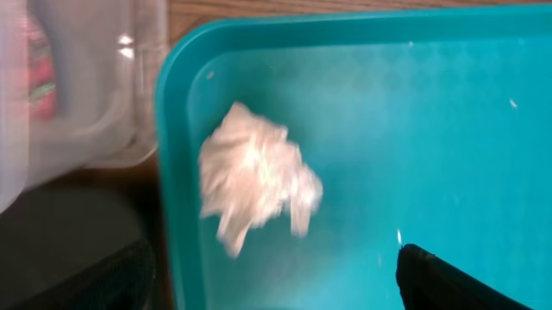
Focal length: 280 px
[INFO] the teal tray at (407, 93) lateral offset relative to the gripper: right 0.083 meters
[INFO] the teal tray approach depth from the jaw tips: 0.104 meters
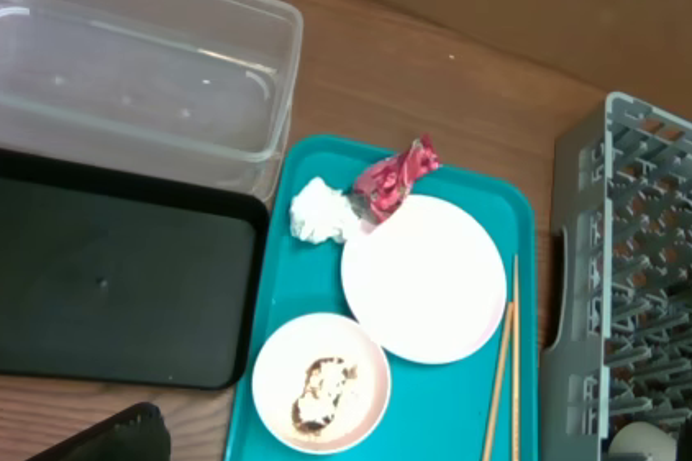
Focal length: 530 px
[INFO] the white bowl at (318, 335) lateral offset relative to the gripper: left 0.098 meters
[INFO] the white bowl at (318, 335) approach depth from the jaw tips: 0.333 meters
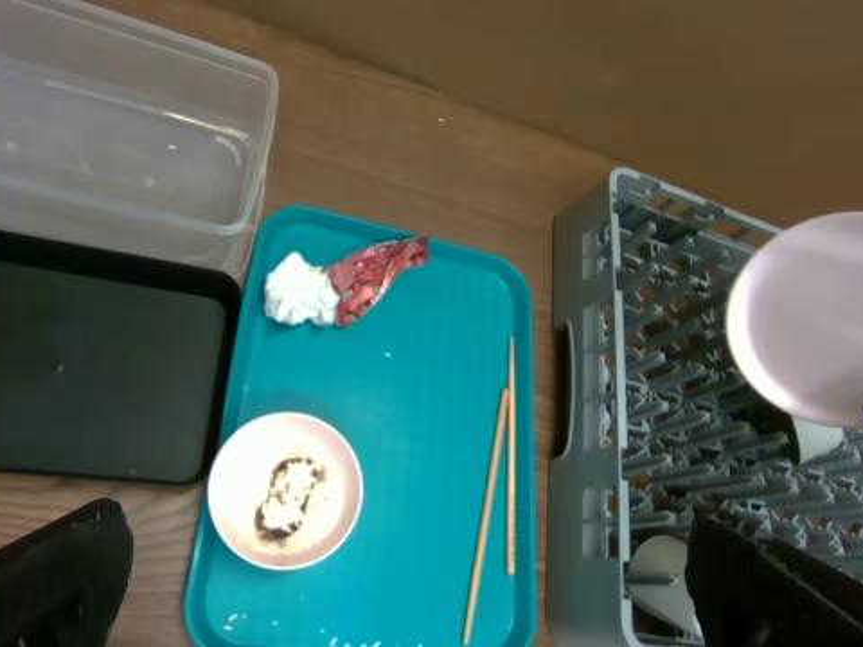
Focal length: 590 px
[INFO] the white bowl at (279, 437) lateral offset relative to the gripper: left 0.110 meters
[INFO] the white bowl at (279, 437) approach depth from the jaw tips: 0.324 meters
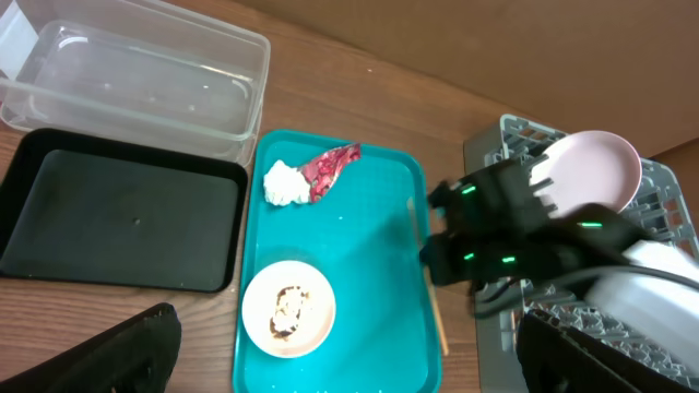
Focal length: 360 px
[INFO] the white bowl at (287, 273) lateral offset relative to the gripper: left 0.085 meters
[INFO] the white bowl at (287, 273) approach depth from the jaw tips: 0.317 meters
